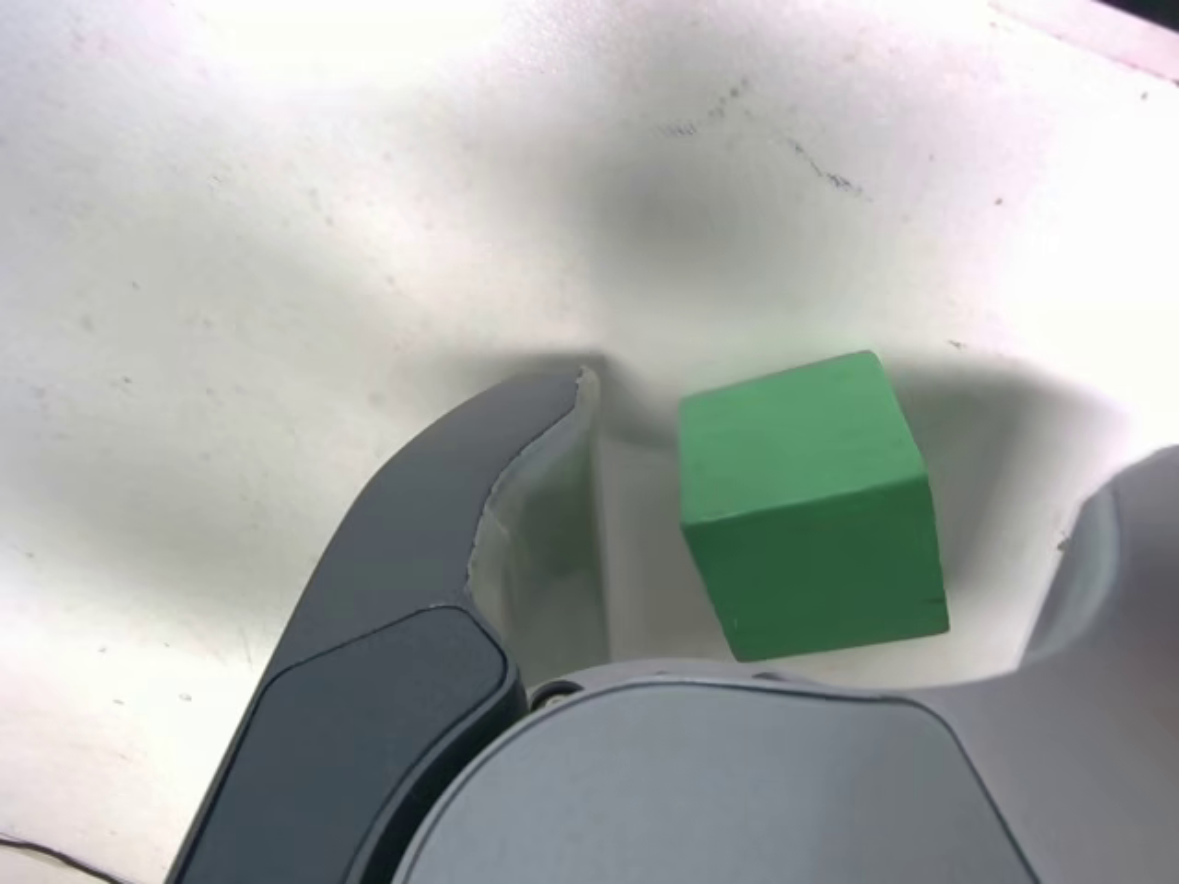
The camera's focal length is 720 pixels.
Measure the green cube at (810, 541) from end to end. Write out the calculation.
Actual size ≈ 5.2 cm
Endpoints: (785, 372), (827, 648)
Size in pixels = √((827 − 785)² + (648 − 372)²) = 279 px
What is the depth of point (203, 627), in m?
0.22
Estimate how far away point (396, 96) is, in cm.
12.1
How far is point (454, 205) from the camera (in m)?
0.13
